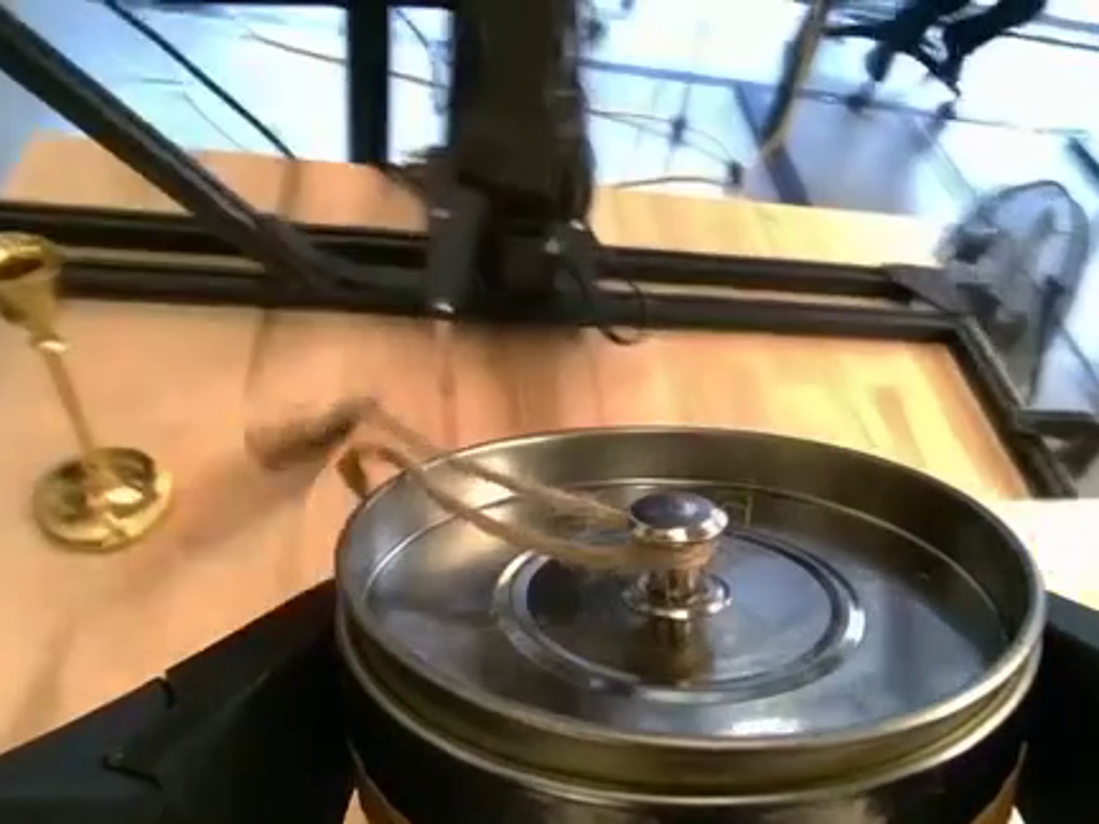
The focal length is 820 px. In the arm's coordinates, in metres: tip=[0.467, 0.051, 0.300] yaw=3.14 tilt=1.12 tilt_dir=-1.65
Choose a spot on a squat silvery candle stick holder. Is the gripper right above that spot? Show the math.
Squat silvery candle stick holder: at (680, 637)
Where the gripper would land: (685, 596)
Gap right in the image ≈ -0.005 m
Gap up in the image ≈ -0.017 m
Image right, in the arm's axes = (cos(yaw), sin(yaw)) = (cos(3.14), sin(3.14)) = (-1.000, 0.002)
Image up, in the arm's axes = (-sin(yaw), cos(yaw)) = (-0.002, -1.000)
Move = gap right × image right + gap up × image up = -0.005 × (-1.000, 0.002) + (-0.017) × (-0.002, -1.000) = (0.005, 0.017) m
New position = tip + move = (0.467, 0.051) + (0.005, 0.017) = (0.472, 0.068) m
Length of the move = √(0.005² + 0.017²) = 0.018 m
Lined up (within 0.02 m)? 0.018 < 0.02, so yes
